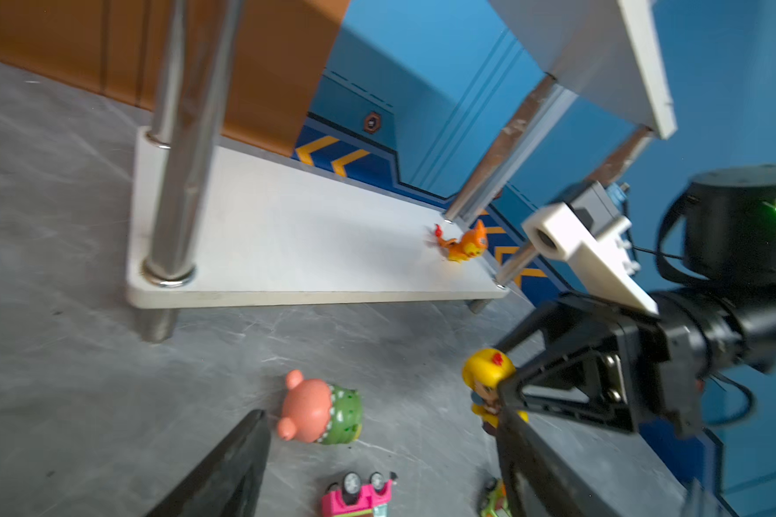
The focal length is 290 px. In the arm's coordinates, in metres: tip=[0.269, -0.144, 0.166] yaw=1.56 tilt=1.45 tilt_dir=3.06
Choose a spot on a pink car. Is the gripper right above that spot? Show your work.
Pink car: at (354, 504)
Where the gripper would land: below the image
Gap right in the image ≈ 0.062 m
Gap up in the image ≈ 0.026 m
Image right, in the arm's axes = (cos(yaw), sin(yaw)) = (cos(1.56), sin(1.56)) = (0.011, 1.000)
Image up, in the arm's axes = (-sin(yaw), cos(yaw)) = (-1.000, 0.011)
Move = gap right · image right + gap up · image up = 0.062 · (0.011, 1.000) + 0.026 · (-1.000, 0.011) = (-0.025, 0.062) m
Goal = tip + move = (0.269, -0.144) + (-0.025, 0.062) = (0.244, -0.082) m
Length of the move = √((-0.025)² + 0.062²) = 0.067 m
Lined up (within 0.02 m)? 0.067 ≥ 0.02, so no
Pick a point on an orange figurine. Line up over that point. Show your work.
Orange figurine: at (470, 246)
Where the gripper would land: below the image
Gap right in the image ≈ 0.185 m
Gap up in the image ≈ 0.310 m
Image right, in the arm's axes = (cos(yaw), sin(yaw)) = (cos(1.56), sin(1.56)) = (0.011, 1.000)
Image up, in the arm's axes = (-sin(yaw), cos(yaw)) = (-1.000, 0.011)
Move = gap right · image right + gap up · image up = 0.185 · (0.011, 1.000) + 0.310 · (-1.000, 0.011) = (-0.308, 0.188) m
Goal = tip + move = (0.269, -0.144) + (-0.308, 0.188) = (-0.039, 0.044) m
Length of the move = √((-0.308)² + 0.188²) = 0.361 m
Lined up before the move (within 0.02 m)? 0.361 ≥ 0.02, so no
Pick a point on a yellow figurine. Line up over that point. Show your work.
Yellow figurine: at (488, 367)
Where the gripper would land: below the image
Gap right in the image ≈ 0.103 m
Gap up in the image ≈ 0.076 m
Image right, in the arm's axes = (cos(yaw), sin(yaw)) = (cos(1.56), sin(1.56)) = (0.011, 1.000)
Image up, in the arm's axes = (-sin(yaw), cos(yaw)) = (-1.000, 0.011)
Move = gap right · image right + gap up · image up = 0.103 · (0.011, 1.000) + 0.076 · (-1.000, 0.011) = (-0.075, 0.104) m
Goal = tip + move = (0.269, -0.144) + (-0.075, 0.104) = (0.194, -0.040) m
Length of the move = √((-0.075)² + 0.104²) = 0.128 m
Lined up before the move (within 0.02 m)? 0.128 ≥ 0.02, so no
